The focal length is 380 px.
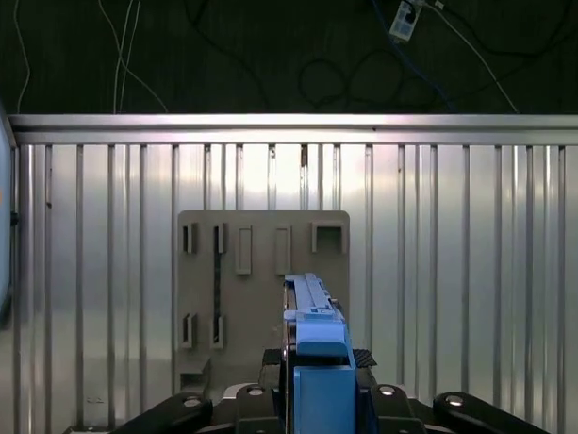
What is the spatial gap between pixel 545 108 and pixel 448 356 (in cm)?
122.5

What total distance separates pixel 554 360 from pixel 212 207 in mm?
464

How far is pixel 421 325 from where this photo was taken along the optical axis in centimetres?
45.8

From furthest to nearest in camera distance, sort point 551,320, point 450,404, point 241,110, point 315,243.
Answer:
point 241,110 → point 551,320 → point 315,243 → point 450,404

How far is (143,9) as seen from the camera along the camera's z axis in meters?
1.32

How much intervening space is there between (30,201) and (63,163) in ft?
0.21

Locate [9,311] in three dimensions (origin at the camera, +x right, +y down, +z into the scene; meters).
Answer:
(-0.350, 0.119, 0.464)

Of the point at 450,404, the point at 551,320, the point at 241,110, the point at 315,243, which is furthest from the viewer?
the point at 241,110

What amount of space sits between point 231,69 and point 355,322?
3.608 ft

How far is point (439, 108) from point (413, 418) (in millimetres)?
1367

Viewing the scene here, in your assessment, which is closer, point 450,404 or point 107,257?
point 450,404

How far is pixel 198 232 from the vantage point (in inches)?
17.81

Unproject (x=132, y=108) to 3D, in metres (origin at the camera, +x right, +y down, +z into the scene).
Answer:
(-0.549, -0.382, 1.314)

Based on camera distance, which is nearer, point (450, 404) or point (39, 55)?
point (450, 404)

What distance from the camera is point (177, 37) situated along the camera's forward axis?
131.2 centimetres

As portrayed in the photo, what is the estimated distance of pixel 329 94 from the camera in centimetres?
129.9

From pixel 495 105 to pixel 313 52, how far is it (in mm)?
661

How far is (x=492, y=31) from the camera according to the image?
1.30m

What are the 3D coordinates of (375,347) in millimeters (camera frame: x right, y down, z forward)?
(107, 161, 458)

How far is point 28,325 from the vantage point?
46.3cm

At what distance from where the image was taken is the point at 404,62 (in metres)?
1.30

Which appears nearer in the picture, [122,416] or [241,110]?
[122,416]

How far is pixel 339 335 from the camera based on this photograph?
131 mm
